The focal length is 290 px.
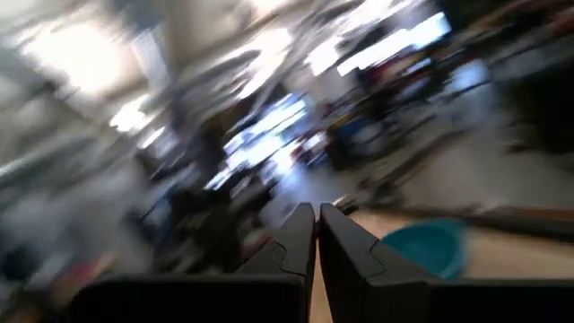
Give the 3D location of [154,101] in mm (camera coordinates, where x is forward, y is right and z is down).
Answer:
(3117, -1442, -657)

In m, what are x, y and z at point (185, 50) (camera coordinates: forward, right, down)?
(3.095, -1.107, -1.199)

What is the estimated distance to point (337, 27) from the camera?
10.477 feet

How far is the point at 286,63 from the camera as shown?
3.220 metres

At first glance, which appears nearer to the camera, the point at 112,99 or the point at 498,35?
the point at 498,35

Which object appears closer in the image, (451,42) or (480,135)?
(480,135)

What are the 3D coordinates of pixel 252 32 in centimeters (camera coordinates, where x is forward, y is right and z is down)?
(317.4, -39.6, -142.4)

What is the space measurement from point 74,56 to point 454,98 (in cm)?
360.0

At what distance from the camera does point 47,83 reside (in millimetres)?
2939

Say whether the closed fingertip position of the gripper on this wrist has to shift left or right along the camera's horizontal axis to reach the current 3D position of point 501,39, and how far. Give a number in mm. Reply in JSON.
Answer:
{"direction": "right", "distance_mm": 1476}

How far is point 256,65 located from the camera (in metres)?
3.205

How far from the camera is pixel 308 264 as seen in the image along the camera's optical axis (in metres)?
0.063

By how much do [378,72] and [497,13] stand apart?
118.2cm

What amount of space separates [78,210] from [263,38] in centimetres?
273.6

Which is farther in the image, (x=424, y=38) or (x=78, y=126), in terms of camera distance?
(x=78, y=126)

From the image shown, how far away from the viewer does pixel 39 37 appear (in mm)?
2850

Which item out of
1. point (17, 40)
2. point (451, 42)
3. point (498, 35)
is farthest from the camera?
point (17, 40)

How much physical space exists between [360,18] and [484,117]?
68.98 inches

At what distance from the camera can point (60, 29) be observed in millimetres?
2864

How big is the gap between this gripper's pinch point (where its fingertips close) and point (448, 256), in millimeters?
330

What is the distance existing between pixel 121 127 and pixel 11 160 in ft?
3.764

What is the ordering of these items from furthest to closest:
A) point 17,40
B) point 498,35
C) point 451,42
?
point 17,40
point 451,42
point 498,35

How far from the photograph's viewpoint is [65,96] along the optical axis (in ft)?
9.928

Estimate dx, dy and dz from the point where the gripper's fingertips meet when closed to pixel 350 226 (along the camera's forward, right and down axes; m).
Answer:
(-0.027, 0.007, 0.000)

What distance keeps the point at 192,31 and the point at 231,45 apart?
1.408 feet

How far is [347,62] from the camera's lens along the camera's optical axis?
10.478ft

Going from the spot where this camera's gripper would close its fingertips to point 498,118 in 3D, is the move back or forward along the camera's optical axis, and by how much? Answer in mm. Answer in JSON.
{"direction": "forward", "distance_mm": 1907}
